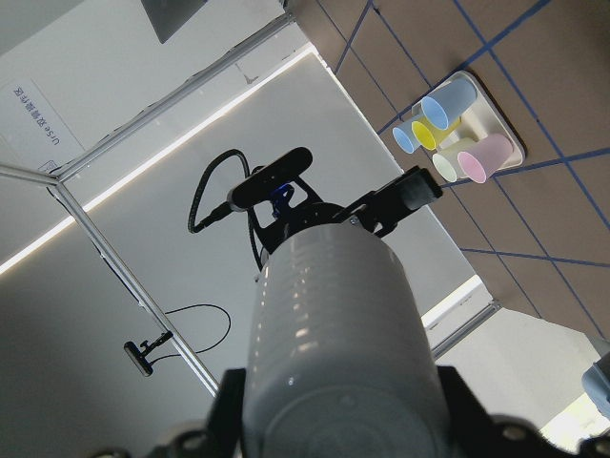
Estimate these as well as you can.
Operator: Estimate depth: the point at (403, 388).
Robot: 0.12 metres
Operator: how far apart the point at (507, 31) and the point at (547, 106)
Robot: 0.14 metres
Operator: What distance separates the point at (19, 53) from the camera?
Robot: 2.32 metres
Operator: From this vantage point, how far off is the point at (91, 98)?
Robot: 2.37 metres
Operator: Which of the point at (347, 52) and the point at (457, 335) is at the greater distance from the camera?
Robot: the point at (457, 335)
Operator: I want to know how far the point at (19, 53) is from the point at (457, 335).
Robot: 2.54 metres
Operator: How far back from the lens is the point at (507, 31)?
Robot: 0.69 metres
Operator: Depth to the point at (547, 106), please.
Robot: 0.72 metres
